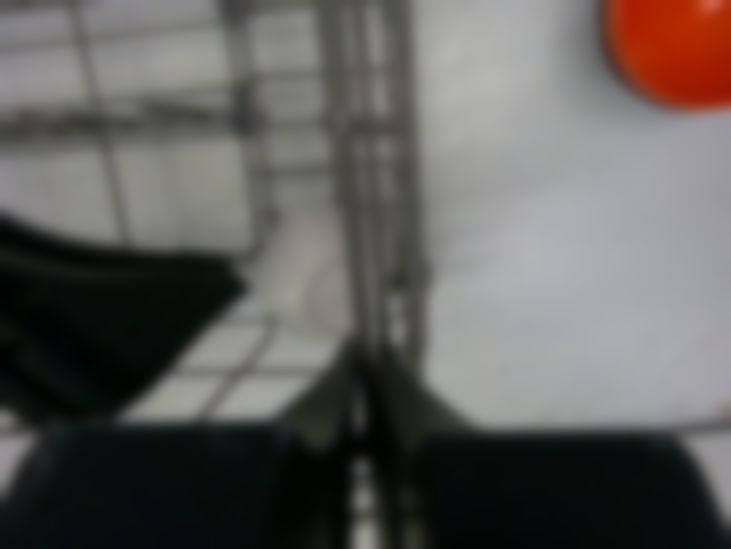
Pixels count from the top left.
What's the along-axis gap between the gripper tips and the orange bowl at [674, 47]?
0.181 m

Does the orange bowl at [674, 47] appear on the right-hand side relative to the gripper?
Yes

